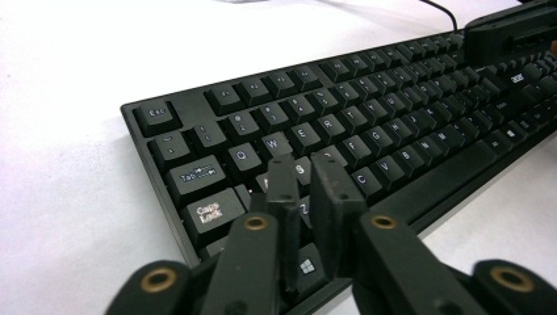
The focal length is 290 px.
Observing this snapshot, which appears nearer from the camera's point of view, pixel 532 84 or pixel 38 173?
pixel 38 173

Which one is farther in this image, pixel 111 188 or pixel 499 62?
pixel 499 62

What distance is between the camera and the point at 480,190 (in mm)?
188

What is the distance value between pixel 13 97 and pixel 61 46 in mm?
49

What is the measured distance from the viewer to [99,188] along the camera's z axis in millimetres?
136

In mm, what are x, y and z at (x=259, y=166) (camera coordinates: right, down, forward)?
(-9, 4, 139)

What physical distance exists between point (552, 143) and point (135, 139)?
32.3 centimetres

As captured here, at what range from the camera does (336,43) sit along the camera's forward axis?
259 millimetres

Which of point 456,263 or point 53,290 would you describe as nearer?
point 53,290

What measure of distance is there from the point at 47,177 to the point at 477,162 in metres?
0.240

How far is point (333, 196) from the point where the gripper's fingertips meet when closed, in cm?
3.6

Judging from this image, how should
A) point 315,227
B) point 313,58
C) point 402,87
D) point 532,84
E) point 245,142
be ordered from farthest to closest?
point 532,84
point 313,58
point 402,87
point 245,142
point 315,227

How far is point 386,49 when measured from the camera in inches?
8.99

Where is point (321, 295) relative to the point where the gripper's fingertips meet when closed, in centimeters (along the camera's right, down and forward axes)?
(0.8, 4.9, 0.3)

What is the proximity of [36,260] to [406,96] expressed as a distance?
0.222 metres

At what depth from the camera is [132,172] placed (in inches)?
5.68

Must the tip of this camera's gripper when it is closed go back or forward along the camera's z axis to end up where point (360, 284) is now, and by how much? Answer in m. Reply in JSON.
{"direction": "back", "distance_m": 0.043}

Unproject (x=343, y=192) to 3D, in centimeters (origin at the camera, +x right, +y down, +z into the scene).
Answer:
(1.8, 1.0, 7.9)

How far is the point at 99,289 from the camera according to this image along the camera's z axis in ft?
0.368

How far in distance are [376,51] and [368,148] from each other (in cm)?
10.3

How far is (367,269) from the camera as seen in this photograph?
6.7cm

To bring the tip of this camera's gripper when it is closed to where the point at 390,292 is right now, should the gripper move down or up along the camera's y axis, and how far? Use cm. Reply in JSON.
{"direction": "down", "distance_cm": 1.8}

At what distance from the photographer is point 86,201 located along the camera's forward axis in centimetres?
13.1

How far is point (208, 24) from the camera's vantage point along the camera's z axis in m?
0.233

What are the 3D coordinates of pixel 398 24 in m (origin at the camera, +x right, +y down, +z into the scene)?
(0.132, -0.146, 0.310)

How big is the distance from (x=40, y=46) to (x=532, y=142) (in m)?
0.347

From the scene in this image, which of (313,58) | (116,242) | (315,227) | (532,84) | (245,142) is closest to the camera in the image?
(315,227)
